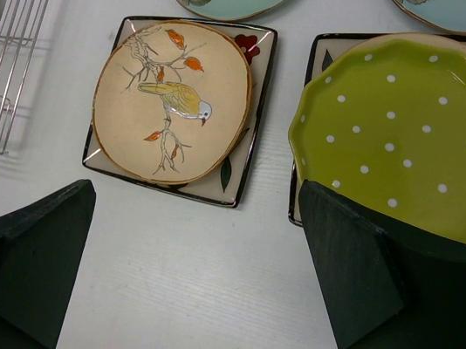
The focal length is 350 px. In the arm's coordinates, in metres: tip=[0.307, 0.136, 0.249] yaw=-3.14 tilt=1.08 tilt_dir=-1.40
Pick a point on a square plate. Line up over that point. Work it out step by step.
Square plate: pixel (219, 188)
Spot straight below the gripper: (265, 199)
Error right in the picture ≈ -0.048 m
Error up in the picture ≈ 0.013 m
Picture right, in the arm's axes = (cos(yaw), sin(yaw)) = (cos(-3.14), sin(-3.14)) = (-1.000, -0.002)
Picture up, in the arm's axes = (-sin(yaw), cos(yaw)) = (0.002, -1.000)
Move = error right × picture right + error up × picture up = -0.048 × (-1.000, -0.002) + 0.013 × (0.002, -1.000) = (0.048, -0.013) m
Goal = tip + move = (0.307, 0.136) + (0.048, -0.013) = (0.355, 0.123) m
Length of the move = √(0.048² + (-0.013)²) = 0.050 m
Lined up before moving (within 0.02 m)? 0.050 ≥ 0.02, so no
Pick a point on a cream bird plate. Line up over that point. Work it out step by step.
Cream bird plate: pixel (171, 105)
Spot straight below the gripper: (265, 199)
Error right in the picture ≈ -0.103 m
Error up in the picture ≈ 0.112 m
Picture right, in the arm's axes = (cos(yaw), sin(yaw)) = (cos(-3.14), sin(-3.14)) = (-1.000, -0.002)
Picture up, in the arm's axes = (-sin(yaw), cos(yaw)) = (0.002, -1.000)
Move = error right × picture right + error up × picture up = -0.103 × (-1.000, -0.002) + 0.112 × (0.002, -1.000) = (0.103, -0.112) m
Goal = tip + move = (0.307, 0.136) + (0.103, -0.112) = (0.410, 0.024) m
Length of the move = √(0.103² + (-0.112)²) = 0.152 m
Lined up before moving (within 0.02 m)? 0.152 ≥ 0.02, so no
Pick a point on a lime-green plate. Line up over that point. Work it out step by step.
Lime-green plate: pixel (382, 131)
Spot straight below the gripper: (265, 199)
Error right in the picture ≈ 0.116 m
Error up in the picture ≈ 0.060 m
Picture right, in the arm's axes = (cos(yaw), sin(yaw)) = (cos(-3.14), sin(-3.14)) = (-1.000, -0.002)
Picture up, in the arm's axes = (-sin(yaw), cos(yaw)) = (0.002, -1.000)
Move = error right × picture right + error up × picture up = 0.116 × (-1.000, -0.002) + 0.060 × (0.002, -1.000) = (-0.116, -0.060) m
Goal = tip + move = (0.307, 0.136) + (-0.116, -0.060) = (0.191, 0.076) m
Length of the move = √((-0.116)² + (-0.060)²) = 0.131 m
Lined up before moving (within 0.02 m)? 0.131 ≥ 0.02, so no
